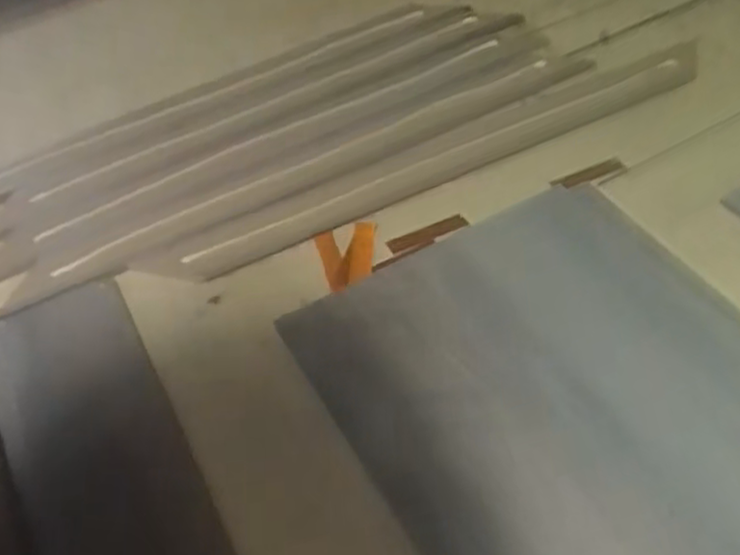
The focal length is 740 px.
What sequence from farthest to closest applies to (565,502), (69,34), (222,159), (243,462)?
(69,34), (222,159), (243,462), (565,502)

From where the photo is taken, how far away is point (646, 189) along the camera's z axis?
1.864ft

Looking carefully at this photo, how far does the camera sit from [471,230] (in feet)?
1.710

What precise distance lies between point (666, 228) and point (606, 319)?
0.136 meters

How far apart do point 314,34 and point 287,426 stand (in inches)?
16.95

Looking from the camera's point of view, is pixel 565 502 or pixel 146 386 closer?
pixel 565 502

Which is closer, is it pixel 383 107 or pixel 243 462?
pixel 243 462

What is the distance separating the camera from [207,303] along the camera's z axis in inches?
20.08

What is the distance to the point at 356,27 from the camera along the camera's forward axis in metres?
0.731

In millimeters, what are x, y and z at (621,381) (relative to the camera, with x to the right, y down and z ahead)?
(143, 59, 419)

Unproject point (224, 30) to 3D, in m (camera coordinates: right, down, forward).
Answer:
(-0.178, -0.304, 0.911)

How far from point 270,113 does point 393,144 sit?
4.51 inches

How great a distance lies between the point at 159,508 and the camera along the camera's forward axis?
0.415 meters

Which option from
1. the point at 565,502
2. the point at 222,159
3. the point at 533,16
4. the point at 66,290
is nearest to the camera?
the point at 565,502

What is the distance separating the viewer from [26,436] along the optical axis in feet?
1.459

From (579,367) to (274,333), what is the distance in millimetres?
193

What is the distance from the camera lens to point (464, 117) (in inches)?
24.37

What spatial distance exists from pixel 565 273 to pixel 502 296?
1.74 inches

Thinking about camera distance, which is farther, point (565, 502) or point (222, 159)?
point (222, 159)

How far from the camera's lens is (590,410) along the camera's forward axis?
408 mm

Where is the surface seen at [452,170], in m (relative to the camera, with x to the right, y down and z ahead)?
(0.064, -0.084, 0.579)

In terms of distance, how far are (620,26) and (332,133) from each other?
12.86 inches

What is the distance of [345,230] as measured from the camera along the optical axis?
1.788 feet
